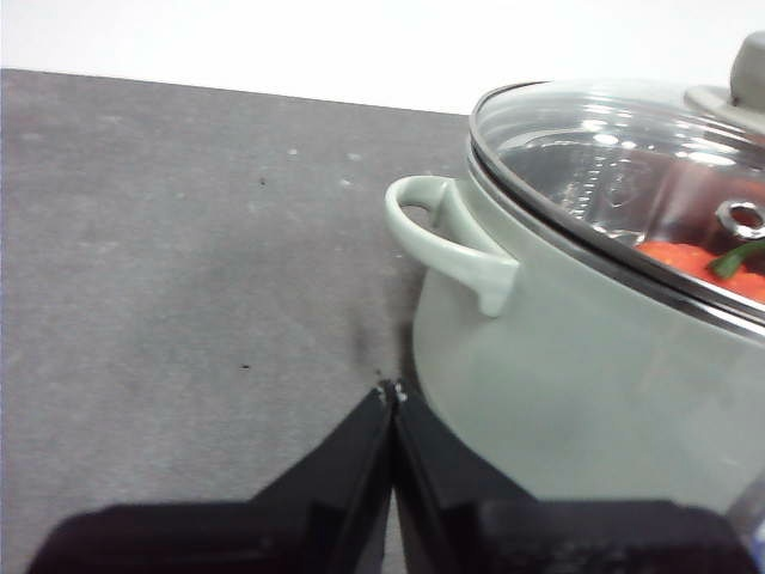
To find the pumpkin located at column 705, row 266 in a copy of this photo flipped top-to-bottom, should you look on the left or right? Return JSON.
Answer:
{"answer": "right"}
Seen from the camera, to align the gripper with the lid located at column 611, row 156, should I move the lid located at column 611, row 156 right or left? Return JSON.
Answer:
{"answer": "left"}
